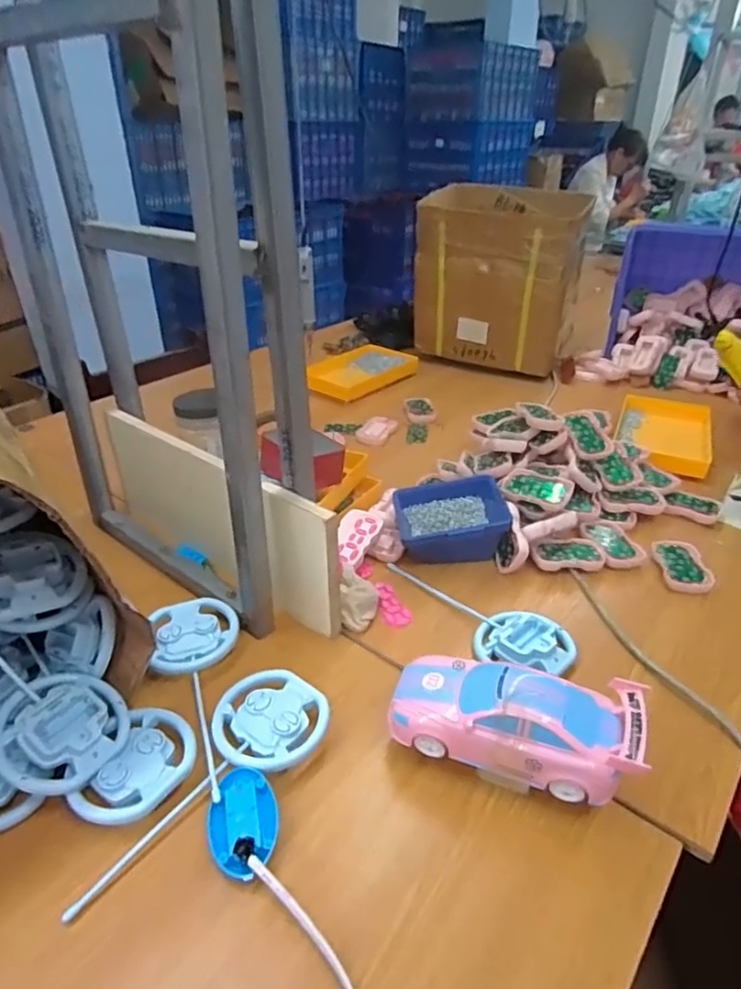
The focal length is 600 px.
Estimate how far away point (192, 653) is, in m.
0.568
